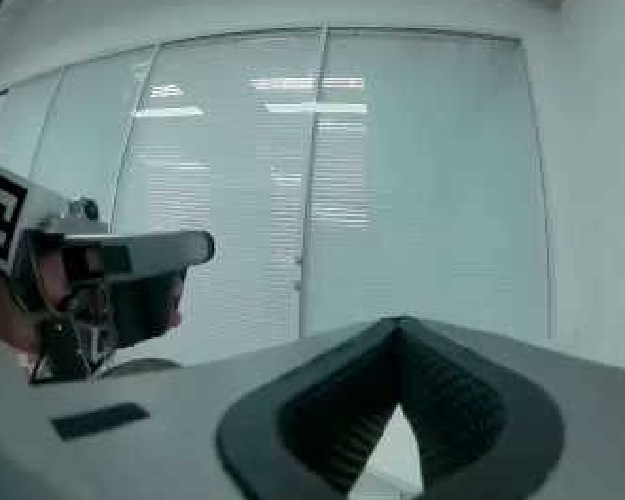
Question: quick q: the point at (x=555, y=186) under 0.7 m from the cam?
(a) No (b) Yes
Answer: a

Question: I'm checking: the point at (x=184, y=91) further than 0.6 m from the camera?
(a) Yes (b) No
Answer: a

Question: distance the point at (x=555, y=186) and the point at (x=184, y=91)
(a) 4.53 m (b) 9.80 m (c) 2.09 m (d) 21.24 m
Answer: c

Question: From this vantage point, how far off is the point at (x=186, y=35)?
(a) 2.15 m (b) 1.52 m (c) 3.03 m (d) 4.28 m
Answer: b

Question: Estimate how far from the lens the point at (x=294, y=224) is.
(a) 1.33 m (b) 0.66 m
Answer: a

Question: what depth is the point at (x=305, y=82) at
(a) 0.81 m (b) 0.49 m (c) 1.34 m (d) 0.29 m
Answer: c

